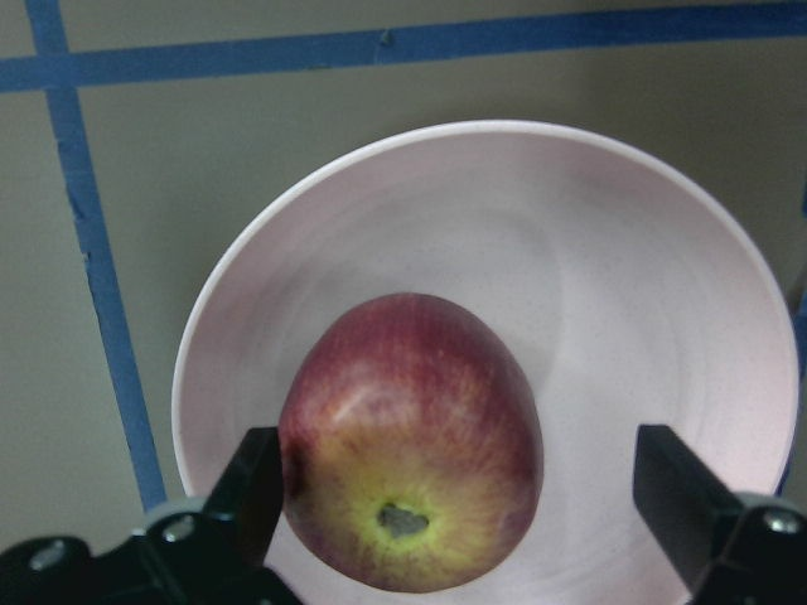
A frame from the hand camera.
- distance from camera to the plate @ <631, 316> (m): 0.20
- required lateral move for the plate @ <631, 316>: right
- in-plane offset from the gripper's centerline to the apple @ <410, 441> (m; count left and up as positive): (+0.01, +0.01)
